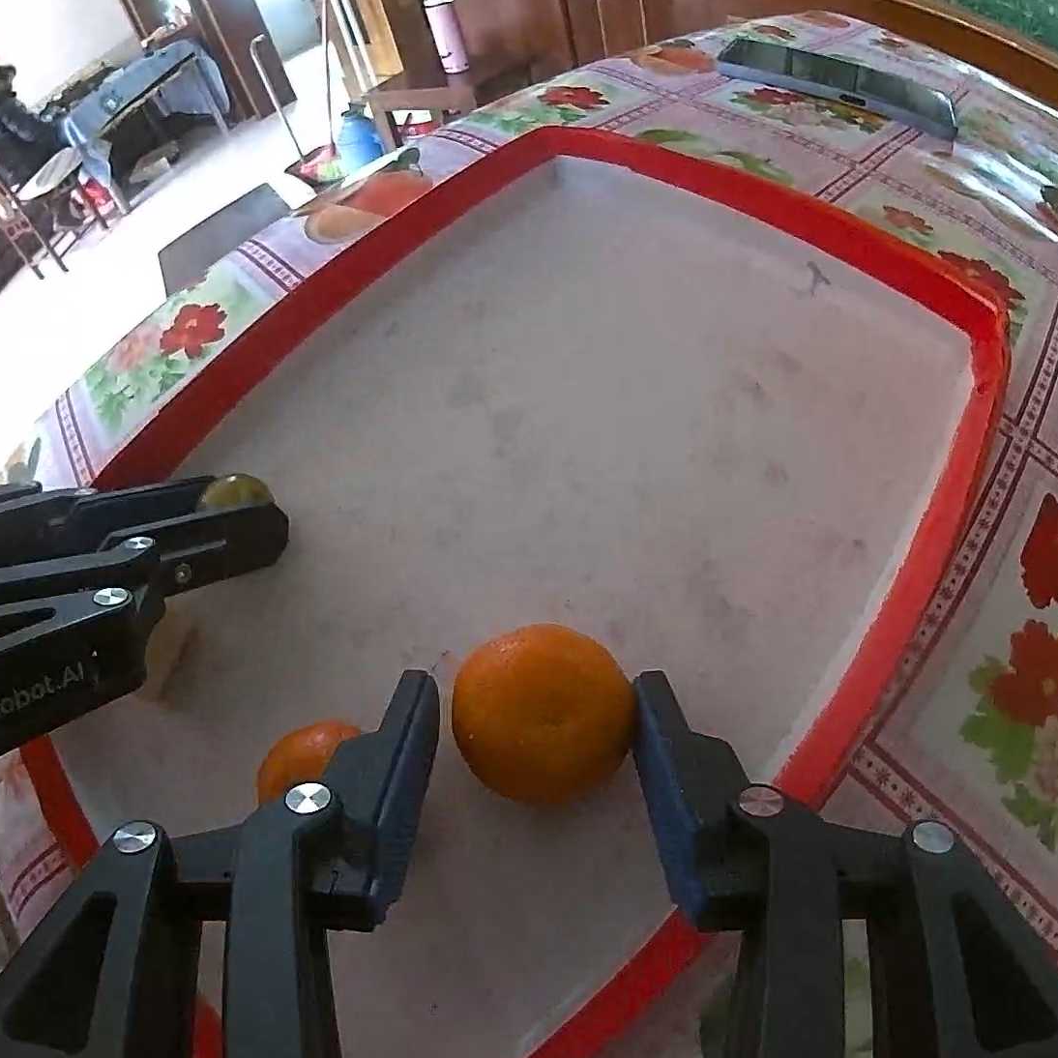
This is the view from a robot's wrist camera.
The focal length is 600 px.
(1) To reach the orange at pixel (539, 703) in this image, which way should the tray at pixel (646, 397) go vertically?
A) up
B) down
Solution: B) down
(2) Judging by depth from the camera, is the tray at pixel (646, 397) closer or farther than the orange at pixel (539, 703)?
A) closer
B) farther
Solution: B) farther
(3) Is the orange at pixel (539, 703) wider than a width of 80mm?
A) Yes
B) No
Solution: B) No
